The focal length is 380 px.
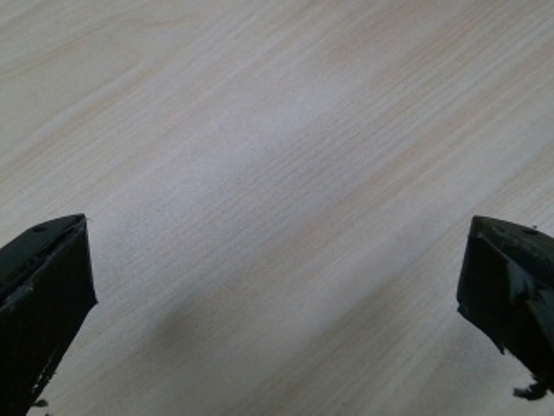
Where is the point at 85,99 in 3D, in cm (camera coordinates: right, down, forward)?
(-7.7, -4.3, 14.4)

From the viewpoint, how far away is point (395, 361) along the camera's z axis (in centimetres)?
11.5

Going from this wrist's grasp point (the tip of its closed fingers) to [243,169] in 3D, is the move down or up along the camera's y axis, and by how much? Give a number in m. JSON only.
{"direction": "up", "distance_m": 0.021}

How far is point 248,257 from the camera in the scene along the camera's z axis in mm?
124

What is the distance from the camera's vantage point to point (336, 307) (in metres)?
0.120

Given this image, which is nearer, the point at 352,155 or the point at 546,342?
the point at 546,342

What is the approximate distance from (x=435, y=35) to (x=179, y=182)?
4.54 inches

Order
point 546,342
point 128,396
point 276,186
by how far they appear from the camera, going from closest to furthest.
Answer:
1. point 546,342
2. point 128,396
3. point 276,186

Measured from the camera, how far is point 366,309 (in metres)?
0.120

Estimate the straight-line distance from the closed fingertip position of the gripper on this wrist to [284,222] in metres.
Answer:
0.015

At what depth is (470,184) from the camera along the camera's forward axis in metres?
0.133

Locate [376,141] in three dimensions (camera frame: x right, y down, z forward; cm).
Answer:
(3.5, -2.4, 13.8)

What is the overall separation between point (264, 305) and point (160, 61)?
105mm

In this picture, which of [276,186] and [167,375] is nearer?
[167,375]

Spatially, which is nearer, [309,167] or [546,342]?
[546,342]

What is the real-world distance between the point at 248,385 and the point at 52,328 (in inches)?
2.45

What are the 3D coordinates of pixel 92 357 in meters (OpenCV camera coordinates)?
(-0.058, 0.047, 0.113)

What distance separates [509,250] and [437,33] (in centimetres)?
10.8

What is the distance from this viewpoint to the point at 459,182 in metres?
0.133

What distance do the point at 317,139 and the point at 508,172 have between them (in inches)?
2.56

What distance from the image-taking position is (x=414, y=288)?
0.122 m

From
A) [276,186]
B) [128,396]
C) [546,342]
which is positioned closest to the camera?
[546,342]

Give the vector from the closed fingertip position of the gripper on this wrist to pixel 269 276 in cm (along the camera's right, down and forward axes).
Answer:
(-0.1, 1.5, 0.8)

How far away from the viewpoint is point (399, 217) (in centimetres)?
12.9

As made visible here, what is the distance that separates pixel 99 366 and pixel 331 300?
0.076m

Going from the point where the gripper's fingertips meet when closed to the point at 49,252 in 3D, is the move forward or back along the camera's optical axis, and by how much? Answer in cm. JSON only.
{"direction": "back", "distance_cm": 4.4}

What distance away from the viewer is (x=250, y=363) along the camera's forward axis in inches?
4.48
